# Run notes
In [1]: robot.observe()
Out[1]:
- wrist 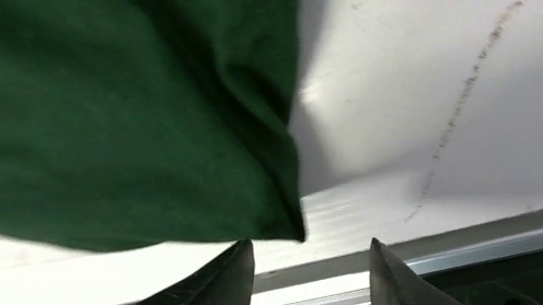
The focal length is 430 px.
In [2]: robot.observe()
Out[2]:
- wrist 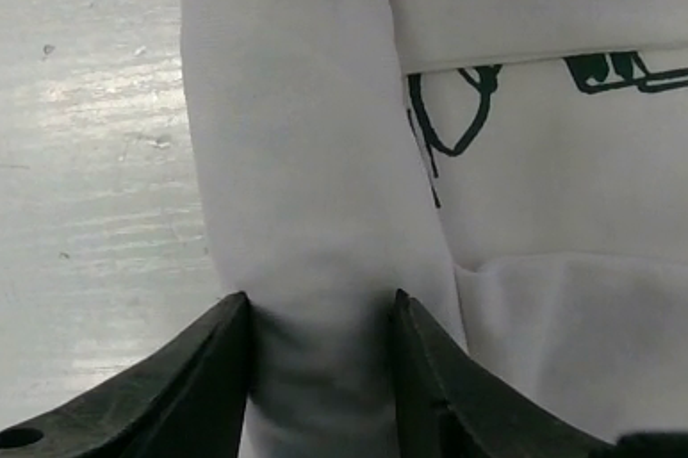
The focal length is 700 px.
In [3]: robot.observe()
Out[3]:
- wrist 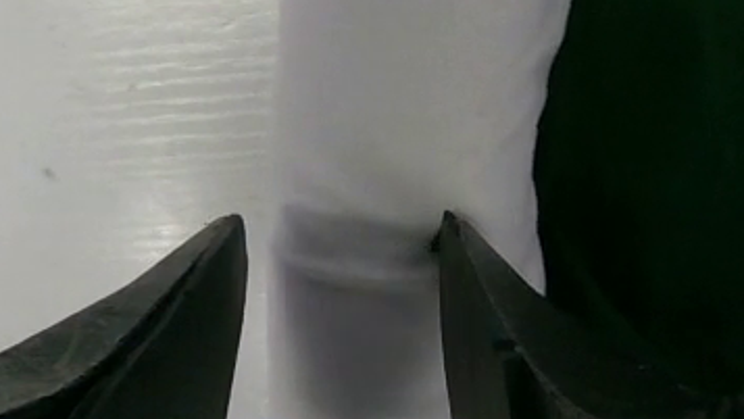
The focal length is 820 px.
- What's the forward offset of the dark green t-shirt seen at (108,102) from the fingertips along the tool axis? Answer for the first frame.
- 1.7 in
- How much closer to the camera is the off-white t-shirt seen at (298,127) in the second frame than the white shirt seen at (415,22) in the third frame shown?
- 1.3 in
